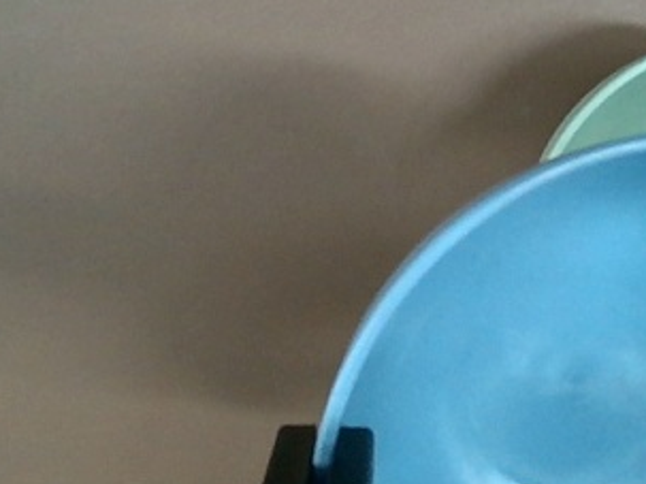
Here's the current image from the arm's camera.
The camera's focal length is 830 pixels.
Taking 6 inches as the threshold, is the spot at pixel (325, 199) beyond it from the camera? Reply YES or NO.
YES
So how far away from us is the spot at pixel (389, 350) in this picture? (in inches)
6.8 inches
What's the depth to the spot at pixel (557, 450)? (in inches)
7.6 inches
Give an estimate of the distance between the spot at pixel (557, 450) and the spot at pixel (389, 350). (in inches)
2.1 inches
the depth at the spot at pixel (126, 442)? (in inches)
13.8 inches
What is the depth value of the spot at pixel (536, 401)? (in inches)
7.4 inches
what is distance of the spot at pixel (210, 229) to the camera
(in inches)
12.6 inches
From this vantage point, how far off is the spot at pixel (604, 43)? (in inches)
11.6 inches
